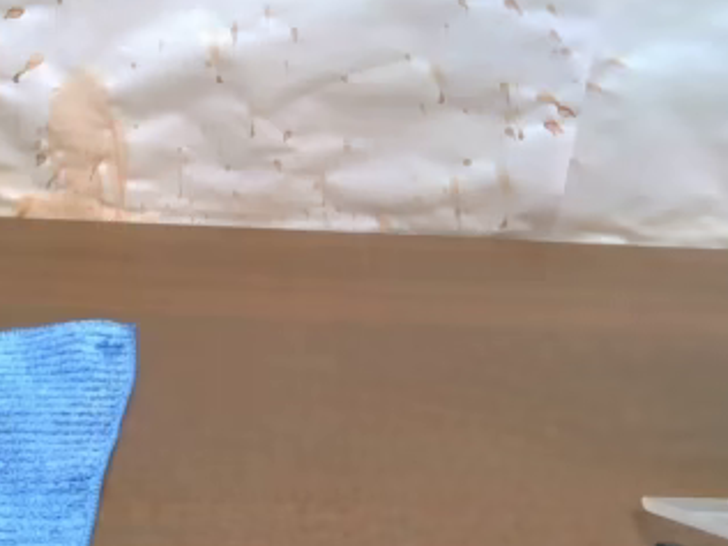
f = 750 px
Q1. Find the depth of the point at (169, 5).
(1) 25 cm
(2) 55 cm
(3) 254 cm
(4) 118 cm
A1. 2

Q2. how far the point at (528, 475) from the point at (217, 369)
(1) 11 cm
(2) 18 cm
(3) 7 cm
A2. 2

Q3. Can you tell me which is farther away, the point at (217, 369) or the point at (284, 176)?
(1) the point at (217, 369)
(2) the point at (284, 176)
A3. 2

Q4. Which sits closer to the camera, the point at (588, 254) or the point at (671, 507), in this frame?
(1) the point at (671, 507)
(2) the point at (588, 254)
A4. 1

